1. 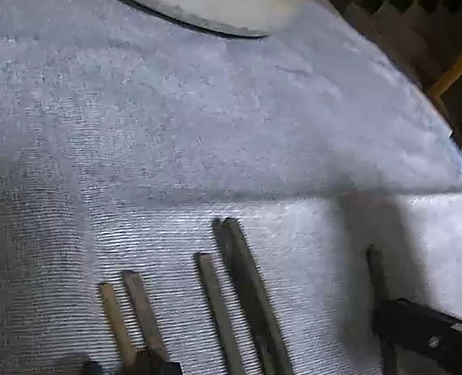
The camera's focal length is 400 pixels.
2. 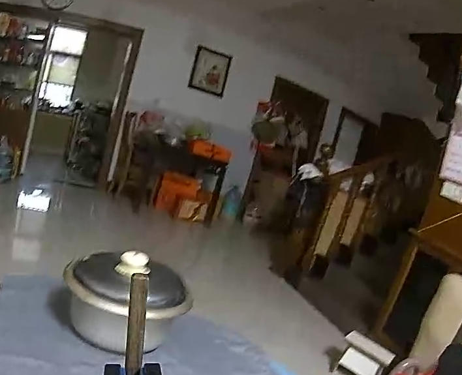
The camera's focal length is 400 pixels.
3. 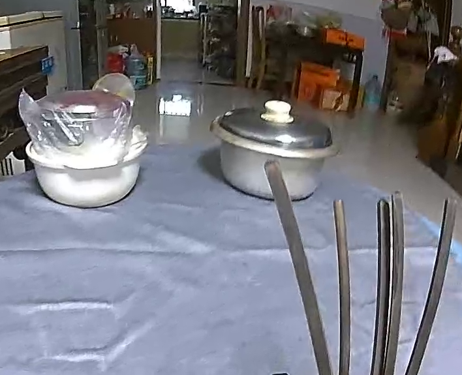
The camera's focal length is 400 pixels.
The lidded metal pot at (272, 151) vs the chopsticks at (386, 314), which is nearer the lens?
the chopsticks

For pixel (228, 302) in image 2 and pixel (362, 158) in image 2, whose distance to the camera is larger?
pixel (362, 158) in image 2

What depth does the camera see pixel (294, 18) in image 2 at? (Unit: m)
5.04 m

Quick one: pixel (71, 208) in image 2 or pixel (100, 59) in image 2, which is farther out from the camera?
pixel (100, 59) in image 2

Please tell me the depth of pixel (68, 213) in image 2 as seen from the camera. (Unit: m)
3.30 m

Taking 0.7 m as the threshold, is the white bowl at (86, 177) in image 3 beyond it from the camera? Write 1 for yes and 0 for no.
0

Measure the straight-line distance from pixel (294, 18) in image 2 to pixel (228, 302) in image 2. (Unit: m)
4.06 m

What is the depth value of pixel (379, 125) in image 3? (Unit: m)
4.01 m

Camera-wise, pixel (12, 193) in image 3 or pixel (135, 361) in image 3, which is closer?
pixel (135, 361) in image 3

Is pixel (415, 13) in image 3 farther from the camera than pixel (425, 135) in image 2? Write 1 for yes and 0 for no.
0

